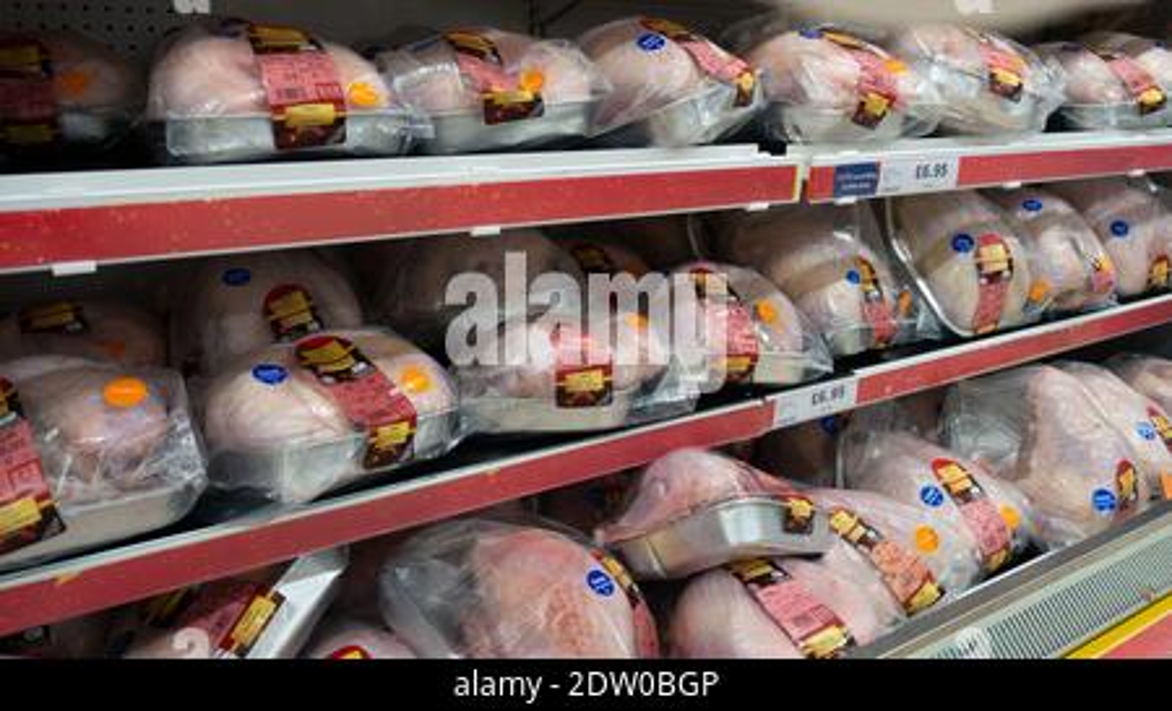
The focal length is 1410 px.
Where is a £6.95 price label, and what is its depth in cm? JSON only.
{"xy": [918, 175], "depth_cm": 133.3}
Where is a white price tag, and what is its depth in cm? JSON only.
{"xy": [816, 402], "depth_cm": 133.4}
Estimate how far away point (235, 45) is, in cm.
104.2
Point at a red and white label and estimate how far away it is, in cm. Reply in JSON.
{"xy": [363, 397], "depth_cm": 107.8}
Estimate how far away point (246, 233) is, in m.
0.966
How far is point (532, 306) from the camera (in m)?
1.244
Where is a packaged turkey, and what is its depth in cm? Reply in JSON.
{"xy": [514, 595], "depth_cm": 113.1}
